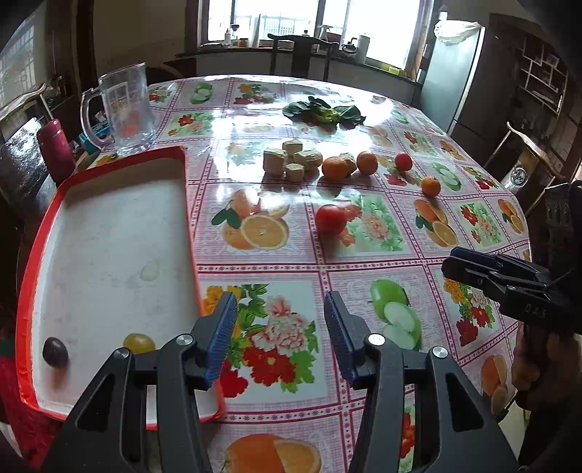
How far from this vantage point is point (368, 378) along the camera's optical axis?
0.062 meters

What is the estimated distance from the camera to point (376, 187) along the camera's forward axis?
0.292 metres

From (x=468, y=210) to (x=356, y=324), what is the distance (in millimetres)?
373

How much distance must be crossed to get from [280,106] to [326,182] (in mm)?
261

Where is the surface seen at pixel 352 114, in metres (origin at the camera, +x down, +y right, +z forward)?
(-0.274, 0.160, 0.421)

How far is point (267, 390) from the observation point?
130mm

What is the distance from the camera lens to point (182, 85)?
16.25 inches

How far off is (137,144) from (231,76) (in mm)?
319

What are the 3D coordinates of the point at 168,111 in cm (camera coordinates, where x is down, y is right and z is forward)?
(-26.9, -23.6, 37.7)

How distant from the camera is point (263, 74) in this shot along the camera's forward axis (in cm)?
125.0

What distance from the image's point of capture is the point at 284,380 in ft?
0.447

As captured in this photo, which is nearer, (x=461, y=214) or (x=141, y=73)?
(x=141, y=73)

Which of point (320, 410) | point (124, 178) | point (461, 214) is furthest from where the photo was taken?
point (461, 214)

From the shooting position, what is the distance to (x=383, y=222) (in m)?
0.248

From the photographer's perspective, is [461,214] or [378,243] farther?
[461,214]

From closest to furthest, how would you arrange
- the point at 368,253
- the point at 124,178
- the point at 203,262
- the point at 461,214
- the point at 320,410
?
the point at 320,410 < the point at 203,262 < the point at 368,253 < the point at 124,178 < the point at 461,214

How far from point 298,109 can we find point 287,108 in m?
0.021

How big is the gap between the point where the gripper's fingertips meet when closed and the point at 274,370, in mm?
60

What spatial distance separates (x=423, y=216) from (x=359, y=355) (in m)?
0.272

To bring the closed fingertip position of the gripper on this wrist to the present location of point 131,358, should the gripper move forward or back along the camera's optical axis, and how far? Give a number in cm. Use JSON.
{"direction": "back", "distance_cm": 6.9}

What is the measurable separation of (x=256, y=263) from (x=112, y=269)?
0.143 meters

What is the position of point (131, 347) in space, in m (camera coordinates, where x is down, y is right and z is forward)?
(0.074, -0.101, 0.114)

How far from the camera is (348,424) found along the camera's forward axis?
0.378 ft

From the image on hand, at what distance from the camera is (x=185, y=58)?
1.098m

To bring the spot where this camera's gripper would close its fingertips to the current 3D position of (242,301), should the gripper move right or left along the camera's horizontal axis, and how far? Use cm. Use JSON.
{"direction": "left", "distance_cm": 3.0}

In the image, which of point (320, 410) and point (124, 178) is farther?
point (124, 178)

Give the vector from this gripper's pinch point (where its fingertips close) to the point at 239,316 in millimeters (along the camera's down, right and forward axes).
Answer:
(25, -31, 35)
